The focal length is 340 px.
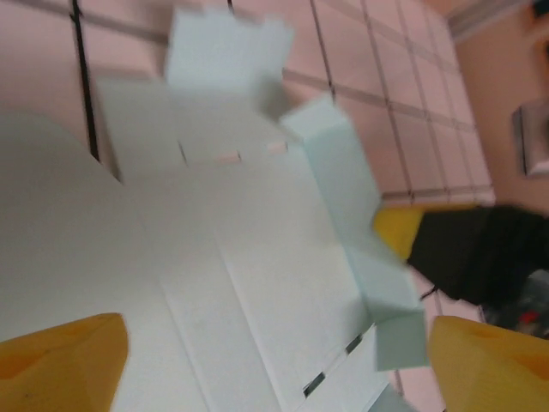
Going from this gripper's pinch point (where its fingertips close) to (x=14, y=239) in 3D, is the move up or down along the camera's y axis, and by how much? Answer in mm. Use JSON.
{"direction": "up", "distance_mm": 22}

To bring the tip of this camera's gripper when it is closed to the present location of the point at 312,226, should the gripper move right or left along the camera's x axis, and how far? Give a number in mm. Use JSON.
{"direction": "right", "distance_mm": 27}

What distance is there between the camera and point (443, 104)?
18.98 inches

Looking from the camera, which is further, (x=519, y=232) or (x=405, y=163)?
(x=405, y=163)

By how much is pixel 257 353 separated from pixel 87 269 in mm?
99

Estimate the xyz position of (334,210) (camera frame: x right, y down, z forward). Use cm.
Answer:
(4.6, 0.2, 25.4)

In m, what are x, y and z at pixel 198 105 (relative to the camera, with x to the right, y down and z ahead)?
(-0.044, -0.060, 0.199)

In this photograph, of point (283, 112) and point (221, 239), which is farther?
point (283, 112)

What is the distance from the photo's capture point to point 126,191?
0.160m

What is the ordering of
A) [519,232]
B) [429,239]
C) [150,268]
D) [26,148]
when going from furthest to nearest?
[429,239] → [519,232] → [150,268] → [26,148]

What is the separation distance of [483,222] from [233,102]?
0.163 m

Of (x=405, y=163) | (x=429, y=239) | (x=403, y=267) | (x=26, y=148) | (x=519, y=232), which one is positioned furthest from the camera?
(x=405, y=163)

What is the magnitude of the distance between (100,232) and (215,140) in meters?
0.084

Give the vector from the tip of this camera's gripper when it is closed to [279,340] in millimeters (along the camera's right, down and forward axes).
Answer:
(2, 44, 105)

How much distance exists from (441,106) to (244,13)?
34.8 cm

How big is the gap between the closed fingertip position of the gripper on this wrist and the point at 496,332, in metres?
0.054

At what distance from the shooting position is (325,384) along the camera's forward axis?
0.215 metres

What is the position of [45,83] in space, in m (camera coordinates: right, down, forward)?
(-0.099, -0.054, 0.147)

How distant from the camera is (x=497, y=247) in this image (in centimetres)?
18.4

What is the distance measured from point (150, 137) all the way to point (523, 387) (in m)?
0.171

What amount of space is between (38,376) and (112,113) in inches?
5.20

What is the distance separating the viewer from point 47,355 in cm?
6.8

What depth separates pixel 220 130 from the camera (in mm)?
205

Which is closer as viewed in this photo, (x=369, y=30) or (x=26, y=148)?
(x=26, y=148)

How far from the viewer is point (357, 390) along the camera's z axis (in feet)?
0.763

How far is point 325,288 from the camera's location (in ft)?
0.770

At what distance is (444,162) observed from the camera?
1.429 feet
